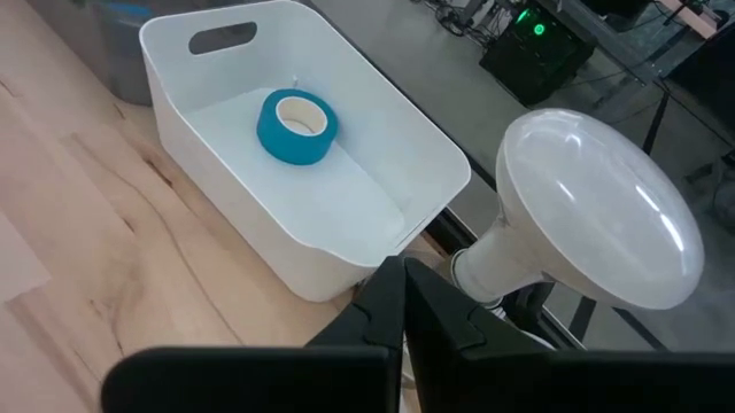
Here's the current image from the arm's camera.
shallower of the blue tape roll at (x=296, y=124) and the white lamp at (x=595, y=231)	white lamp
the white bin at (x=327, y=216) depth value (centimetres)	29.2
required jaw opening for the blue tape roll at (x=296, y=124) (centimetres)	6.0
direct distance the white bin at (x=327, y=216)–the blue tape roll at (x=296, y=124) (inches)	3.1
